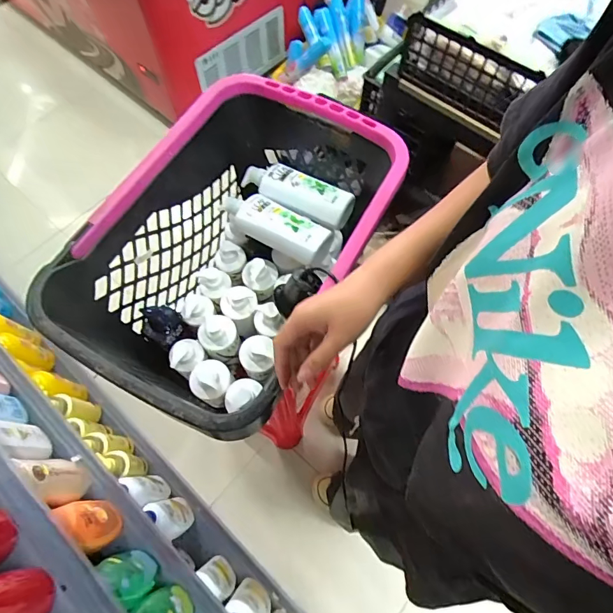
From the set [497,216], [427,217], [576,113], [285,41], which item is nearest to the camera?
[576,113]

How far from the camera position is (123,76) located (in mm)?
1576

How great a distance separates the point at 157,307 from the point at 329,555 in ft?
3.042

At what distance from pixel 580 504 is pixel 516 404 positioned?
5.6cm

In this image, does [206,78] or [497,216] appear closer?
[497,216]

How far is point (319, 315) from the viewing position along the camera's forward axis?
0.420 m

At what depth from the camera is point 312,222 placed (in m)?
0.775

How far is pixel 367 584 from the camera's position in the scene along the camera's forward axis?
3.876 ft

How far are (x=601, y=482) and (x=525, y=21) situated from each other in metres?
0.812

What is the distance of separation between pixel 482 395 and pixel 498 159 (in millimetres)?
233

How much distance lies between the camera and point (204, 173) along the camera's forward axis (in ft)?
2.508

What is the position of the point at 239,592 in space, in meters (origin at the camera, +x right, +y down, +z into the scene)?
(-0.149, 0.639, 0.910)

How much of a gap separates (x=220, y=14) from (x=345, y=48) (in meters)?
0.477

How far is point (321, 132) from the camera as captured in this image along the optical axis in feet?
2.440

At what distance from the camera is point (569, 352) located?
214 mm

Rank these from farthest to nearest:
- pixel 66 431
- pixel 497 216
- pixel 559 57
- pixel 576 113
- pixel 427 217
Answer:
pixel 66 431 > pixel 559 57 > pixel 427 217 > pixel 497 216 > pixel 576 113

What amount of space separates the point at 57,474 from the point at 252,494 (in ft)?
2.060

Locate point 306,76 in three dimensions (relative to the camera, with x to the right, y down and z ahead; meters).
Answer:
(0.001, -0.823, 1.456)

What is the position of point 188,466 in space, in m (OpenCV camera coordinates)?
(-0.388, 0.527, 1.340)

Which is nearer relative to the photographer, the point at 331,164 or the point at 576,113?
the point at 576,113

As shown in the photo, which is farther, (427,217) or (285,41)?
(285,41)

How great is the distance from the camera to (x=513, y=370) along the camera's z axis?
0.767 feet

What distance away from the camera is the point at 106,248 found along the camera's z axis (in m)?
0.636
